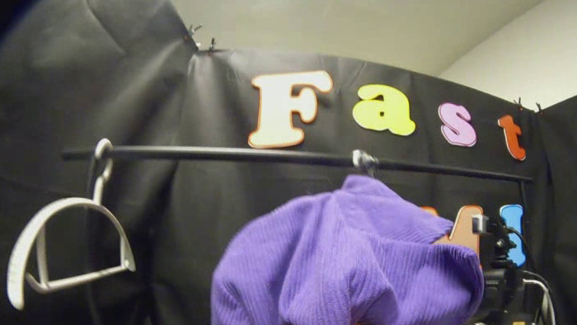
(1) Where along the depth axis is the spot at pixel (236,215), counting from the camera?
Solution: 652 millimetres.
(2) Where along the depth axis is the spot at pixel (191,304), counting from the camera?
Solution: 537 millimetres.
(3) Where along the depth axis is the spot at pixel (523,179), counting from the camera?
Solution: 416 millimetres.
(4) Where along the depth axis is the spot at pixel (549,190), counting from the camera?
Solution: 781 millimetres.
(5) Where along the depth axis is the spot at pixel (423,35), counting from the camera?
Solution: 1662 millimetres.
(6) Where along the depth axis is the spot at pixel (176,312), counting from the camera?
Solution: 520 millimetres.
